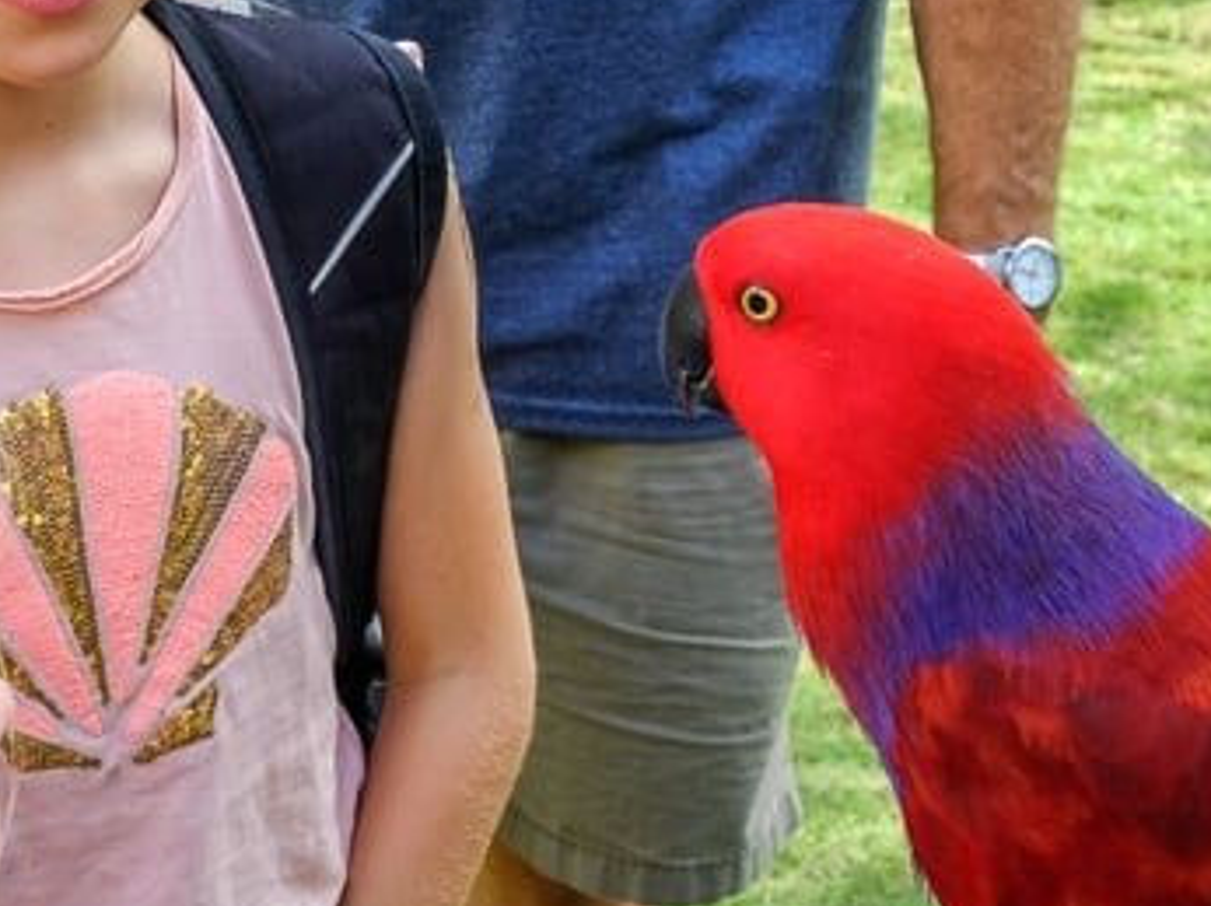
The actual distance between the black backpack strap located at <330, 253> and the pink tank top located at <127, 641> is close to 0.16 metres.
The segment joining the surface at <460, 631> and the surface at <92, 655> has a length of 0.17 metres.
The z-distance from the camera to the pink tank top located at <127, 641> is 1.59 metres.
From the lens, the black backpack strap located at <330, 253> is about 1.61 metres away.
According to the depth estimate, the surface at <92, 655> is 1.58 metres from the camera.
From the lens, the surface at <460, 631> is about 1.68 metres away.
